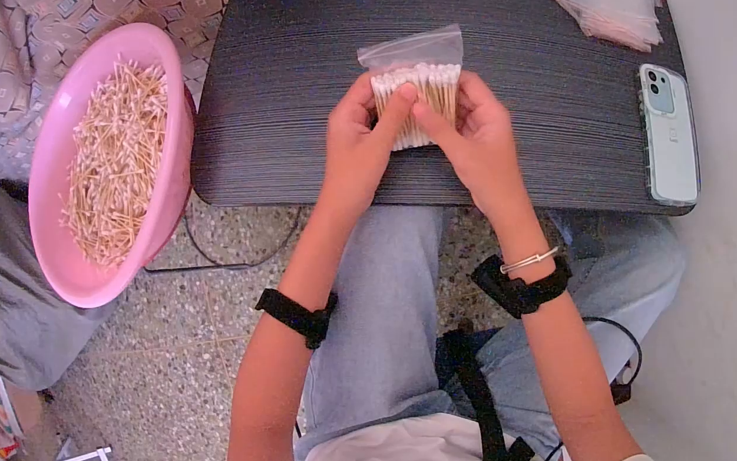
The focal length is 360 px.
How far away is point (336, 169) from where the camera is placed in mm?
284

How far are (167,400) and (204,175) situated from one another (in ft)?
2.85

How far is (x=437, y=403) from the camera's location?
396 millimetres

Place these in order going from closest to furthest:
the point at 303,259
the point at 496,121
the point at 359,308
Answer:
1. the point at 496,121
2. the point at 303,259
3. the point at 359,308

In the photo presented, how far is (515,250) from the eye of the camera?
0.29 metres

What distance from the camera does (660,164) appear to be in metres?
0.29

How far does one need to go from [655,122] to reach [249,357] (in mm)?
473

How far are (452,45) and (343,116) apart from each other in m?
0.10

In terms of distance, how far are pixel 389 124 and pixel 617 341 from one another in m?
0.37

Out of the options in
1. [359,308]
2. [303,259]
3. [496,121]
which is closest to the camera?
[496,121]

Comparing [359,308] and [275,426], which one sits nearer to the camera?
[275,426]

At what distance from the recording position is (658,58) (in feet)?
0.94

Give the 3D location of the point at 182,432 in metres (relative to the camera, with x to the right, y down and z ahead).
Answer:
(-0.610, 0.581, 0.869)

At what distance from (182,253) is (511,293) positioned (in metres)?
0.87

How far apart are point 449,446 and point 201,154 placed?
16.64 inches

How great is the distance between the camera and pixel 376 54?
0.24 meters

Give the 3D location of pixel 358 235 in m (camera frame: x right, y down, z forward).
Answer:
(-0.009, 0.005, 0.355)

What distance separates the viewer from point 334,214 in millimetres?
290

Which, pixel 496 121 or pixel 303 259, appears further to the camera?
pixel 303 259

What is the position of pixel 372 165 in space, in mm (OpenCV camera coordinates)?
(2, -51, 283)

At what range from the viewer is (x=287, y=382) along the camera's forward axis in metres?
0.29

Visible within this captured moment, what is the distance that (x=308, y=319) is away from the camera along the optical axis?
307 millimetres
